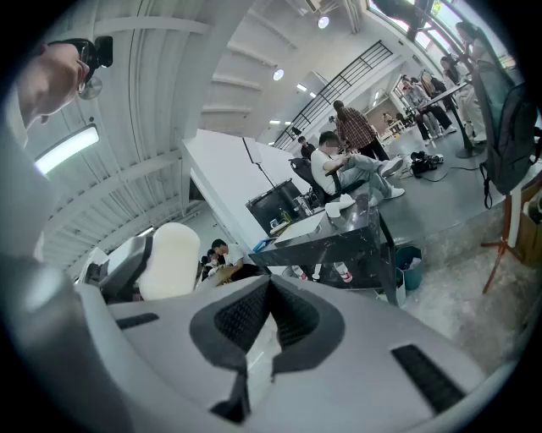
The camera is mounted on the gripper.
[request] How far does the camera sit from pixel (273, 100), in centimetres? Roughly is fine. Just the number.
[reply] 506
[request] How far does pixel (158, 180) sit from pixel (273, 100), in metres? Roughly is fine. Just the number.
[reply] 6.22
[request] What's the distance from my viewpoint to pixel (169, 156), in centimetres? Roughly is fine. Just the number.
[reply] 178
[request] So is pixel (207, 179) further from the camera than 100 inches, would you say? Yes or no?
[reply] no
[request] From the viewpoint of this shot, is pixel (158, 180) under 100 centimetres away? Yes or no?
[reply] no
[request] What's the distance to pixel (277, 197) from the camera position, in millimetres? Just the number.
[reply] 2434
